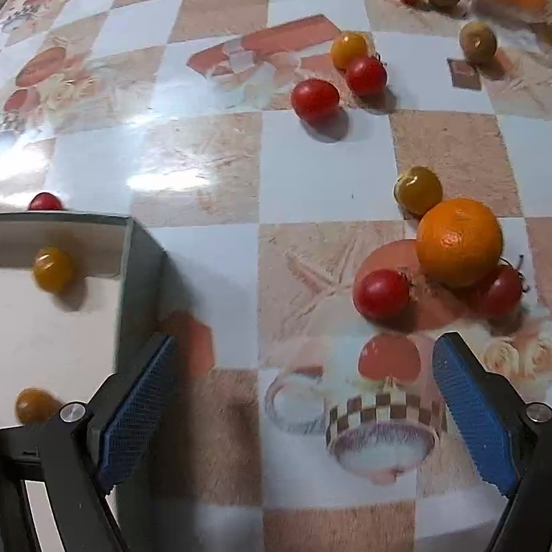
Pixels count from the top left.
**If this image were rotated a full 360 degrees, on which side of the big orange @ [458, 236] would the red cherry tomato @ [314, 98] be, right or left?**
left

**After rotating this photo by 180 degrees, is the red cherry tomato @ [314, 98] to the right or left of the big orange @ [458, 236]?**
right

